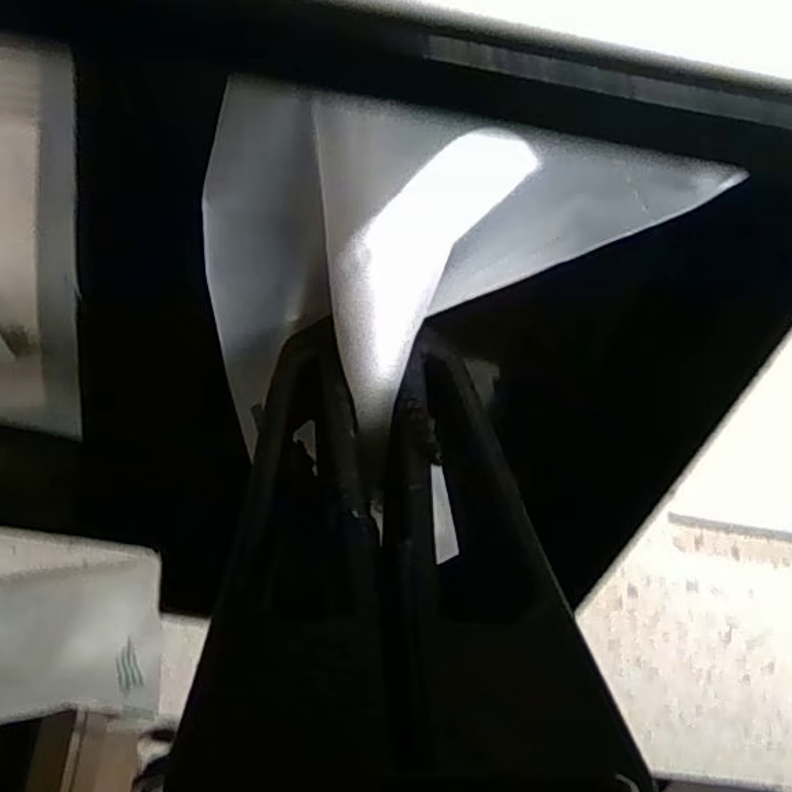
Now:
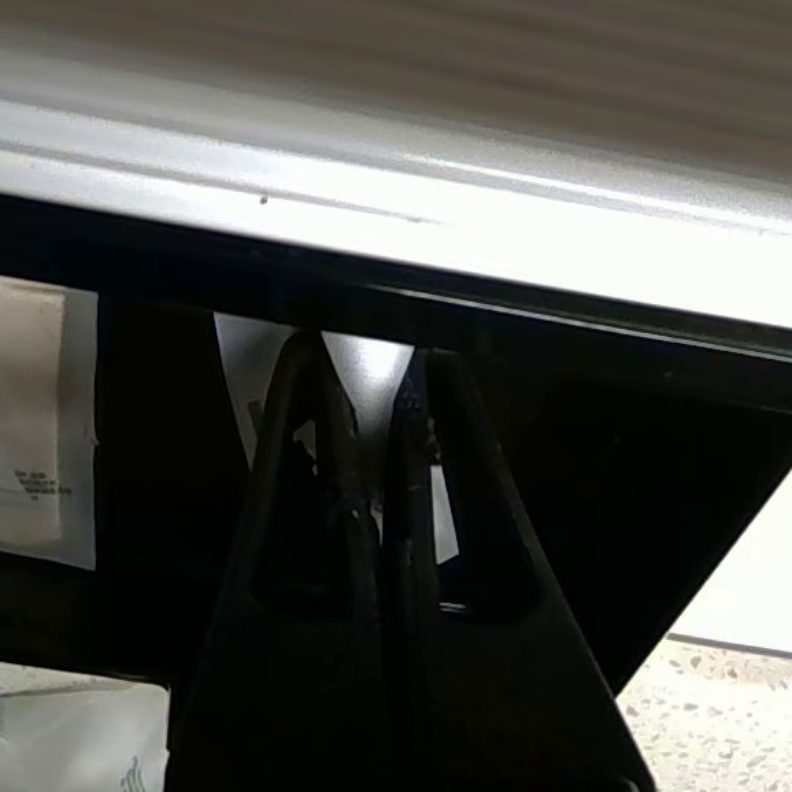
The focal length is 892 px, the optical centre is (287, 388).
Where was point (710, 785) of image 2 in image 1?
[708, 664]
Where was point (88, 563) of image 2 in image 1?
[74, 433]
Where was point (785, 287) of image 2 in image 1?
out of view
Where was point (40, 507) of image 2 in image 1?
[22, 369]
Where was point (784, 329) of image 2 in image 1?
out of view
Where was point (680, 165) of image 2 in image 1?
out of view
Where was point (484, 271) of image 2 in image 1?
[504, 23]
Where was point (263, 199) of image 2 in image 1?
out of view
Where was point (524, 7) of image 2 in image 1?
out of view
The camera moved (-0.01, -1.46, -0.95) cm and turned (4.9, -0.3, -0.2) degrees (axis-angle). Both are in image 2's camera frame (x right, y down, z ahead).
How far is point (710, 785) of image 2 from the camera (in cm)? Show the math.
Match in image 1: (708, 664)
Lens distortion: small
Without the rotation = (708, 664) rotated by (-4.9, 0.3, 0.2) degrees = (726, 752)
Disparity in y = 752 - 785 = -33 px
Pixels from centre = 752 - 388 = 364 px
Depth = (focal length · move down - pixels from centre · move ahead) / disparity = (892 · (-1.46) - 364 · (-0.95)) / (-33) = (-1302.32 - (-345.8)) / (-33) = -956.52 / (-33) = 29.0 cm
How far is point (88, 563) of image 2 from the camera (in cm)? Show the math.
Match in image 1: (74, 433)
Lens distortion: small
Without the rotation = (74, 433) rotated by (-4.9, 0.3, 0.2) degrees = (77, 509)
Disparity in y = 509 - 563 = -54 px
Pixels from centre = 509 - 388 = 121 px
Depth = (focal length · move down - pixels from centre · move ahead) / disparity = (892 · (-1.46) - 121 · (-0.95)) / (-54) = (-1302.32 - (-114.95)) / (-54) = -1187.37 / (-54) = 22.0 cm
